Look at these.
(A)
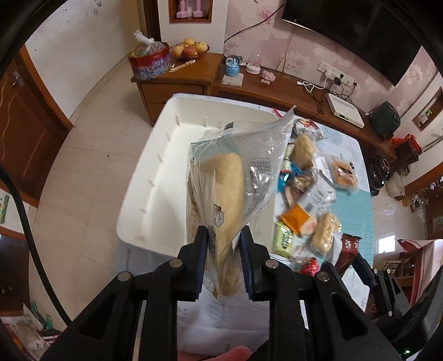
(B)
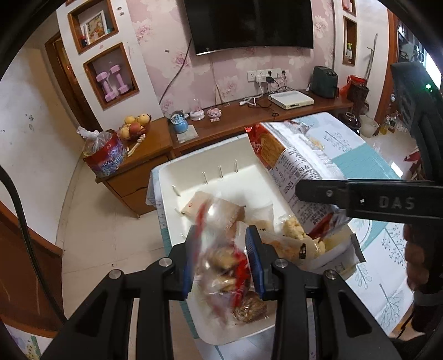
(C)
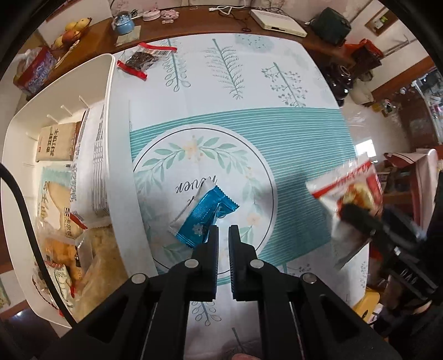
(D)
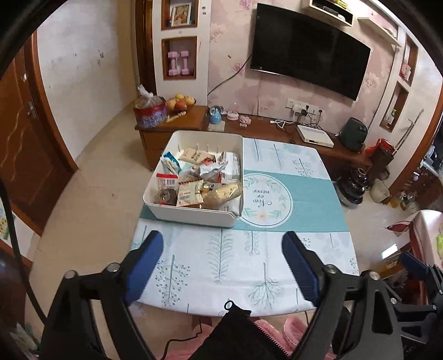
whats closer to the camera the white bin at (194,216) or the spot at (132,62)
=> the white bin at (194,216)
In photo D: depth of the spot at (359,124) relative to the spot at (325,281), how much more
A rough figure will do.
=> 1090 millimetres
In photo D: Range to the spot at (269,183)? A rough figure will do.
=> 548 millimetres
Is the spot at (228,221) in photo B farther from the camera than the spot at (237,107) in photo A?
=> no
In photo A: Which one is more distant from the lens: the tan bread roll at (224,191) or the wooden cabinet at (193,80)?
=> the wooden cabinet
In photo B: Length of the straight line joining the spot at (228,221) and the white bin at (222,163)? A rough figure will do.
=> 134 millimetres
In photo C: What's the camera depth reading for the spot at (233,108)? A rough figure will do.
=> 233 millimetres
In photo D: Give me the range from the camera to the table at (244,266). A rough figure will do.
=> 376 millimetres
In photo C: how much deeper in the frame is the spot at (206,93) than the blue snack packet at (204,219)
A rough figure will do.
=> 38 millimetres
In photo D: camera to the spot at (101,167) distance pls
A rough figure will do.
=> 1460 millimetres
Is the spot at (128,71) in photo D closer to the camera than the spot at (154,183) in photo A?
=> no
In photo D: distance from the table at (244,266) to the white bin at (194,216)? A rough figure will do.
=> 170 millimetres
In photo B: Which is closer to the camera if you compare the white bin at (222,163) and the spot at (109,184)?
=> the white bin at (222,163)
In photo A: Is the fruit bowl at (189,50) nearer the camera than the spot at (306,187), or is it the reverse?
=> the spot at (306,187)
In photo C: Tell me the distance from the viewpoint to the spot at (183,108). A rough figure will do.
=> 222 millimetres
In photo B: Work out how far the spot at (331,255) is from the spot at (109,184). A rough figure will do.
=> 1032 millimetres
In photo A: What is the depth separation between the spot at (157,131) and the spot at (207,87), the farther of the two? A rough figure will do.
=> 488 millimetres
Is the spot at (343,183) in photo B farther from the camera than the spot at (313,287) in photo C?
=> yes
